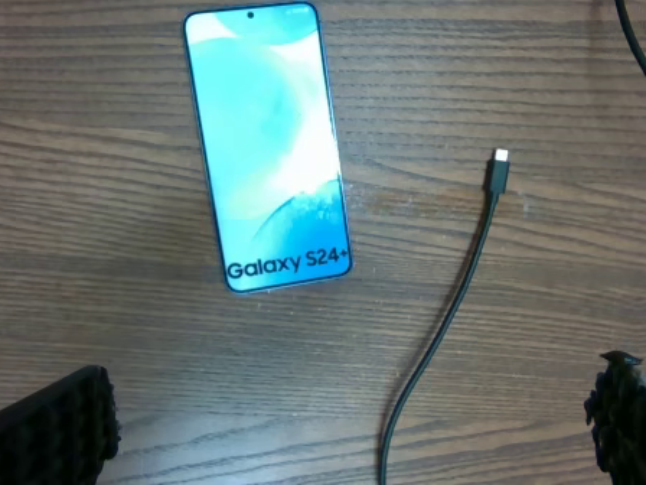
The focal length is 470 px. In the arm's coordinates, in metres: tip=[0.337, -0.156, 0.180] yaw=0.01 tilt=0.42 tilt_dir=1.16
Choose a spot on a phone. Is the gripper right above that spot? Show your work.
Phone: pixel (254, 45)
Where the gripper would land: (283, 260)
Gap right in the picture ≈ -0.016 m
Gap up in the picture ≈ 0.120 m
Picture right, in the arm's axes = (cos(yaw), sin(yaw)) = (cos(0.01), sin(0.01)) = (1.000, 0.010)
Picture up, in the arm's axes = (-sin(yaw), cos(yaw)) = (-0.010, 1.000)
Move = gap right · picture right + gap up · picture up = -0.016 · (1.000, 0.010) + 0.120 · (-0.010, 1.000) = (-0.017, 0.120) m
Goal = tip + move = (0.337, -0.156) + (-0.017, 0.120) = (0.320, -0.036) m
Distance to move = √((-0.017)² + 0.120²) = 0.121 m
Lined up (within 0.02 m)? 0.121 ≥ 0.02, so no
